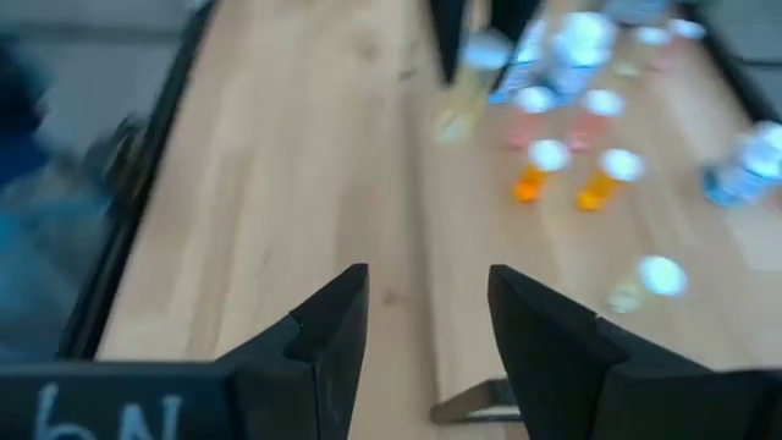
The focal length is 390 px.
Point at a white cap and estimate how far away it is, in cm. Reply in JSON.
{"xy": [664, 276], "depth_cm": 27.3}
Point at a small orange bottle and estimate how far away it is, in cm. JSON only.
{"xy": [546, 153], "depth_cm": 31.9}
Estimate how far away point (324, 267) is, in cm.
37.0
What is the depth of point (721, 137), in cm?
49.7
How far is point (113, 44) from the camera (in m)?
1.58
